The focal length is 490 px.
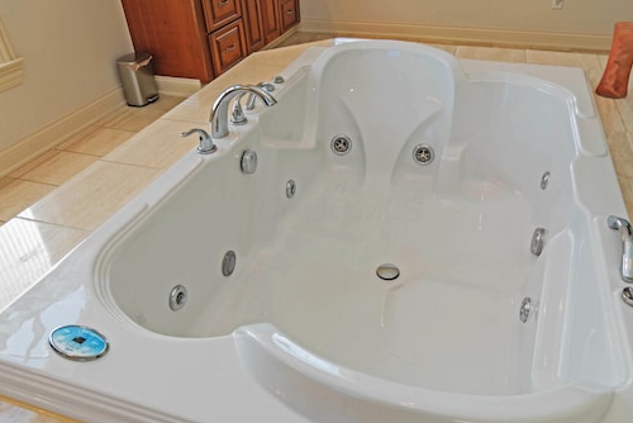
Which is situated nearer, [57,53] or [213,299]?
[213,299]

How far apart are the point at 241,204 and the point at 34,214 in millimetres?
579

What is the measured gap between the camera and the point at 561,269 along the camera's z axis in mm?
1254

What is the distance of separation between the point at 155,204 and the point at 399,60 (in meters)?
1.25

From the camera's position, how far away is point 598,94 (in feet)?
6.12

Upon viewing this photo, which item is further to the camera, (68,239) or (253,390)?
(68,239)

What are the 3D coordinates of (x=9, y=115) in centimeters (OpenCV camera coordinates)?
(-155, -48, 257)

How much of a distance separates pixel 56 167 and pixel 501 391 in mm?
2396

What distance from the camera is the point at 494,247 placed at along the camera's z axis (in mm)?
1751

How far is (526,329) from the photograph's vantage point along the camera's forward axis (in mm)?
1398

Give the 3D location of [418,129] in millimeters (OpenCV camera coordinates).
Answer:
(430, -344, 2062)

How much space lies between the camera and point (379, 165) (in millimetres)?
2131

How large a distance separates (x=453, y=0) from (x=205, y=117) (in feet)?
9.40

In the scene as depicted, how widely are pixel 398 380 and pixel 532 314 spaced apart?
44 centimetres

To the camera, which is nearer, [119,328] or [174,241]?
[119,328]

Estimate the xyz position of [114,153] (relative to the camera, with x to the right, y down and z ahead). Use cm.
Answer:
(-64, -18, 161)

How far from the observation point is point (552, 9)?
3679 mm

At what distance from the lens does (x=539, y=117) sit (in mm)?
1842

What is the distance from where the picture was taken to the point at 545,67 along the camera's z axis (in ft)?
6.50

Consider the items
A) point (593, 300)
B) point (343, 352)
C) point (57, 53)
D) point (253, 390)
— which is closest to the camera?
point (253, 390)

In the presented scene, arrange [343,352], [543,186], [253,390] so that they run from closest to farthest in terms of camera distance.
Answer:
[253,390] < [343,352] < [543,186]

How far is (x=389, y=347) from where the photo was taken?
56.3 inches

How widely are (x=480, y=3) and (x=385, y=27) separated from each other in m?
0.79
